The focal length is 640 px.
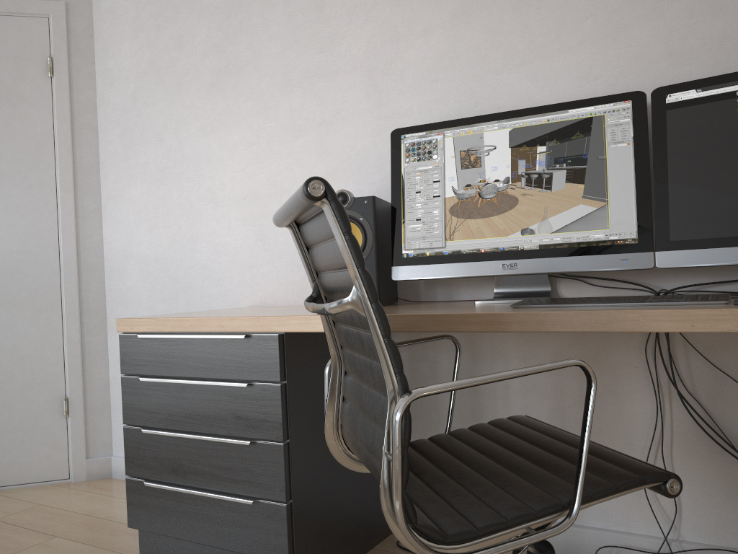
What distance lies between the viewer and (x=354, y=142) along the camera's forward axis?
2.20 metres

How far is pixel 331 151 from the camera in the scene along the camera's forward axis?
225 centimetres

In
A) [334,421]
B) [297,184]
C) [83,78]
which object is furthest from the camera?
[83,78]

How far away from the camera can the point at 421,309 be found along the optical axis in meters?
1.59

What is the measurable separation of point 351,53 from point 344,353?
1.23 m

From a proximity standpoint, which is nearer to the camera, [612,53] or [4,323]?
[612,53]

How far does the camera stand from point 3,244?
2.78 meters

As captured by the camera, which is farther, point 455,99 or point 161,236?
point 161,236

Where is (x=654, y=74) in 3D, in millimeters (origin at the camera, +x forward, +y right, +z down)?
(1717, 768, -543)

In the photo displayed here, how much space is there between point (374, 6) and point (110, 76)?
1.35 meters

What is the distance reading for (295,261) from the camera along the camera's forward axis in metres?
2.34

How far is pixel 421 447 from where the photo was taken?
1.45 metres

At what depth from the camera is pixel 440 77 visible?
2.03 meters

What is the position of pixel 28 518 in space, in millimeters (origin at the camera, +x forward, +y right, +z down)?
(2392, -1275, 902)

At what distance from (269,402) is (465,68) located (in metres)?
1.17

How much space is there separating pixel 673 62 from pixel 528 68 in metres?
0.39

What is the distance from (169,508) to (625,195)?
1529mm

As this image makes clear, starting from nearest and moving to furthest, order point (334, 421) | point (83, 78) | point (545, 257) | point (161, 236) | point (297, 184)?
point (334, 421)
point (545, 257)
point (297, 184)
point (161, 236)
point (83, 78)

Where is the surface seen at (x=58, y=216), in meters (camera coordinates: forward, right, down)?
(2.85, -1.39, -0.27)

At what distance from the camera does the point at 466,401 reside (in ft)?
6.59

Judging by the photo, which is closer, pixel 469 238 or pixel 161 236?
pixel 469 238

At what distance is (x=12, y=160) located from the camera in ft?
9.16

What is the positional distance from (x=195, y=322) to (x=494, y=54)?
119cm
